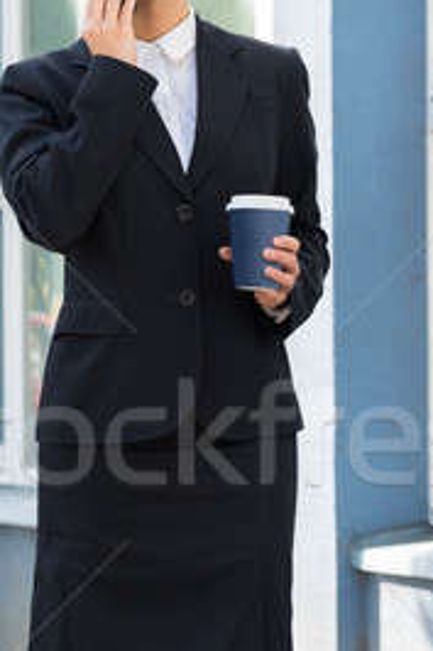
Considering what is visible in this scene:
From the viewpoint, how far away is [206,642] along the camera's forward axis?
6.82 meters

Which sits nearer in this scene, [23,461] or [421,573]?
[421,573]

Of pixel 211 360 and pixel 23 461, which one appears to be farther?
pixel 23 461

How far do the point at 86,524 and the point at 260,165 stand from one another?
2.04 feet

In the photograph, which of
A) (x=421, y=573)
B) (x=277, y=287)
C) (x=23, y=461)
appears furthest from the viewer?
(x=23, y=461)

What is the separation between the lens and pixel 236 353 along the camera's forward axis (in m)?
6.95

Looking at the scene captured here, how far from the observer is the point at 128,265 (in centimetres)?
687

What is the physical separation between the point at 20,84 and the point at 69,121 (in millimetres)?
104

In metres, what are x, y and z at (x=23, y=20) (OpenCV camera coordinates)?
(-0.76, -1.19, 18.30)

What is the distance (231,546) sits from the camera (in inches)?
272

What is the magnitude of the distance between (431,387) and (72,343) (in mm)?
6368

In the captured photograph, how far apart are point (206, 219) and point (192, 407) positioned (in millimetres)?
304

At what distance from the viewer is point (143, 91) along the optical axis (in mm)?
6725

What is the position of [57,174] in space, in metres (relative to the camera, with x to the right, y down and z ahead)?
(-0.23, -0.22, 6.68)

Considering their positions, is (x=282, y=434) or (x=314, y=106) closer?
(x=282, y=434)

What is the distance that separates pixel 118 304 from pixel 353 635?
6218 millimetres

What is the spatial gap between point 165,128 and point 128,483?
0.54 meters

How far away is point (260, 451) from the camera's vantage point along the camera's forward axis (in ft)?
22.6

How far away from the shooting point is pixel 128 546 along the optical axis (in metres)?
6.87

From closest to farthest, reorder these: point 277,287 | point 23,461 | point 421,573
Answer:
1. point 277,287
2. point 421,573
3. point 23,461

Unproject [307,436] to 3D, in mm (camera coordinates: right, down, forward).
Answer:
(257, 317, 13237)

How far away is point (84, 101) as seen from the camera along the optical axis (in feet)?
21.9

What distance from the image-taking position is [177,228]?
6.90 m
